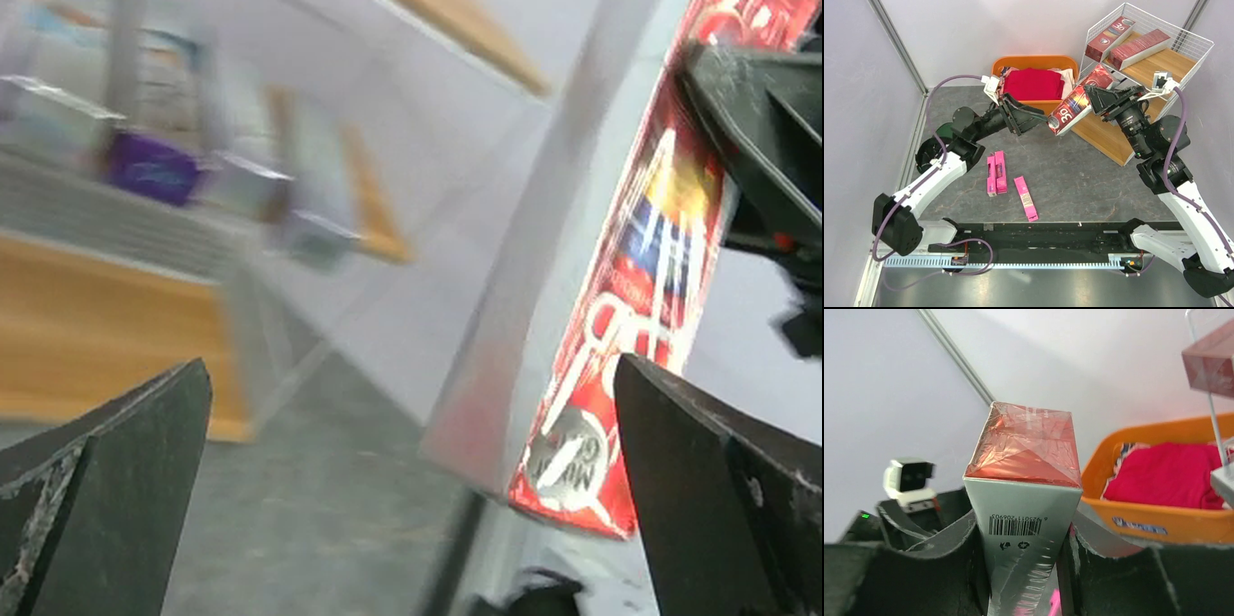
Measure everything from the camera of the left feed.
<question>At what distance from the camera does the box at 622,249 appear, in cm?</question>
<answer>19.9 centimeters</answer>
<question>Left/right offset of the box at 622,249 with respect to the end effector, in cm?</question>
<answer>right 6.0 centimeters</answer>
